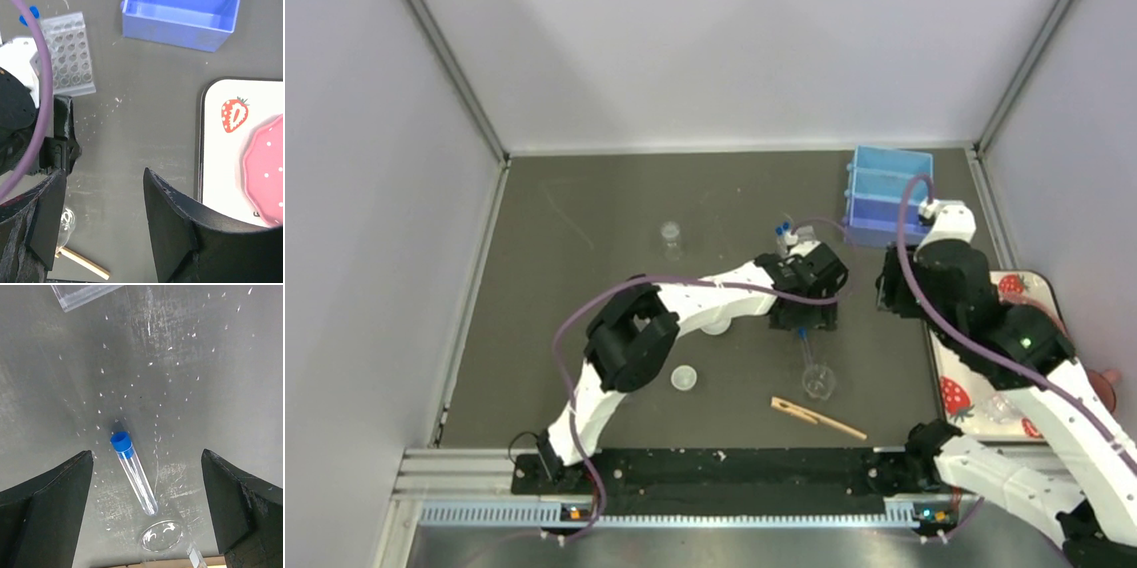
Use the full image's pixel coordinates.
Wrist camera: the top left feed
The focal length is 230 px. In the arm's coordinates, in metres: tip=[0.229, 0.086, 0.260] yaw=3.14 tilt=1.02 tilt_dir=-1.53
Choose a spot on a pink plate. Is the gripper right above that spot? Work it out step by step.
Pink plate: at (275, 177)
Going straight down, the gripper lands at: (115, 176)
Error right in the picture ≈ 0.261 m
Error up in the picture ≈ -0.003 m
Picture right, in the arm's axes = (cos(yaw), sin(yaw)) = (cos(3.14), sin(3.14)) = (-1.000, 0.002)
Picture up, in the arm's axes = (-sin(yaw), cos(yaw)) = (-0.002, -1.000)
Move = error right × picture right + error up × picture up = 0.261 × (-1.000, 0.002) + (-0.003) × (-0.002, -1.000) = (-0.261, 0.004) m
New position = tip + move = (0.229, 0.086) + (-0.261, 0.004) = (-0.032, 0.090) m
Distance to move = √((-0.261)² + 0.004²) = 0.261 m
Lined up (within 0.02 m)? 0.261 ≥ 0.02, so no
